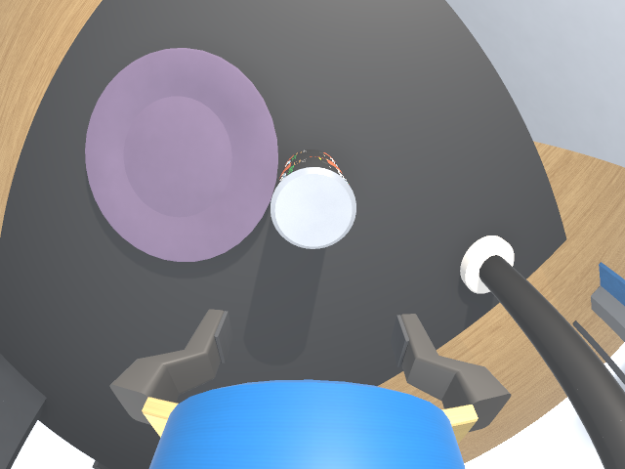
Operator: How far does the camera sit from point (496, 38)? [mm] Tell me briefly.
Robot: 450 mm.
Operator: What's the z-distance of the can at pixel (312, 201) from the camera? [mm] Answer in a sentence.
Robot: It's about 212 mm away.
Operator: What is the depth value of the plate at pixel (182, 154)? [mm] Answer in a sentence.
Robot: I'd estimate 307 mm.
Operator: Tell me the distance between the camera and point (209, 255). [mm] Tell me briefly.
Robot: Roughly 341 mm.
